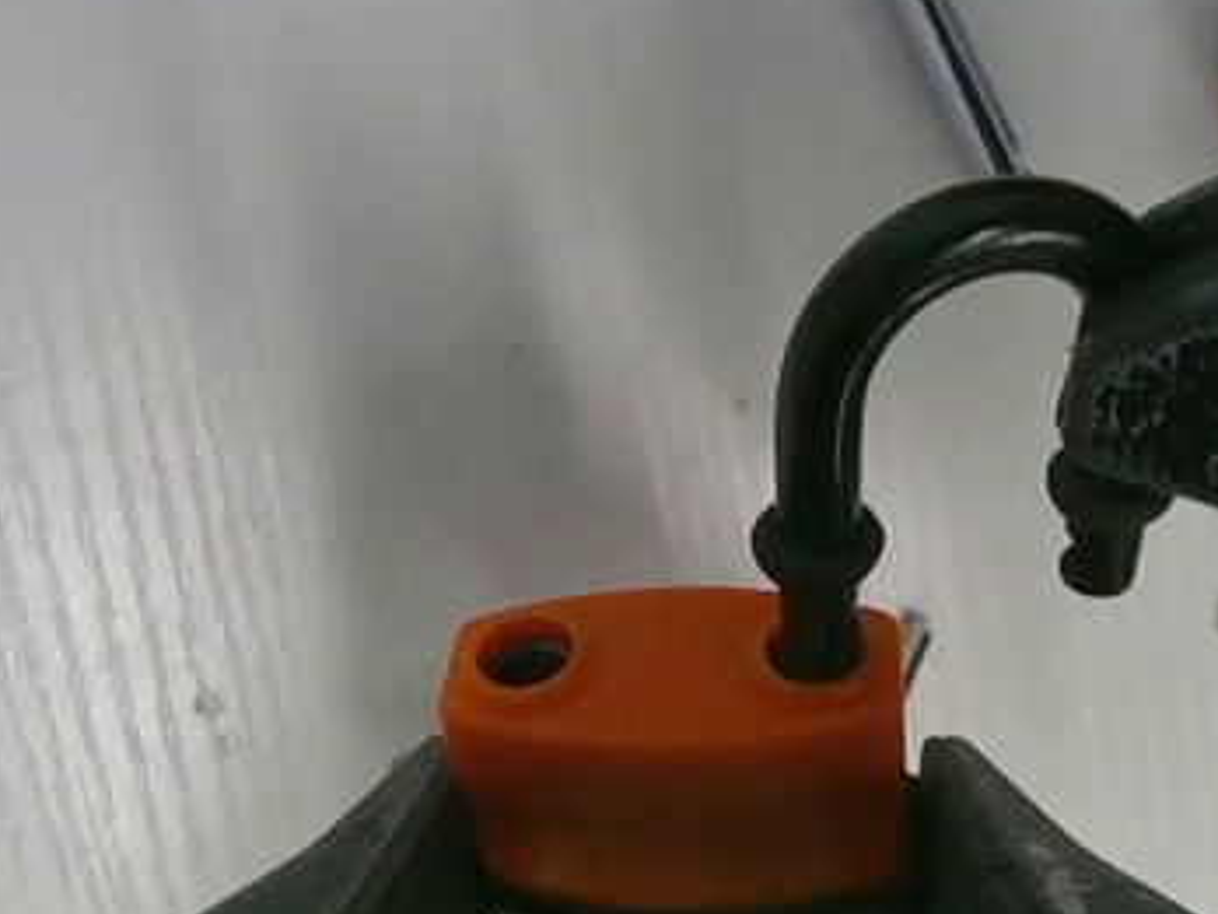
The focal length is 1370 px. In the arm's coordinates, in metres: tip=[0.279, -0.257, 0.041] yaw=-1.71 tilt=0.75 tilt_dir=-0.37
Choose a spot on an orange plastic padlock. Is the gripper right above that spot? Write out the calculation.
Orange plastic padlock: at (687, 814)
Where the gripper would land: (699, 768)
Offset right in the image ≈ -0.006 m
Offset up in the image ≈ 0.002 m
Image right, in the arm's axes = (cos(yaw), sin(yaw)) = (cos(-1.71), sin(-1.71)) = (-0.139, -0.990)
Image up, in the arm's axes = (-sin(yaw), cos(yaw)) = (0.990, -0.139)
Move = offset right × image right + offset up × image up = -0.006 × (-0.139, -0.990) + 0.002 × (0.990, -0.139) = (0.003, 0.006) m
Goal = tip + move = (0.279, -0.257) + (0.003, 0.006) = (0.282, -0.251) m
Length of the move = √(0.003² + 0.006²) = 0.007 m
Lined up (within 0.02 m)? 0.007 < 0.02, so yes
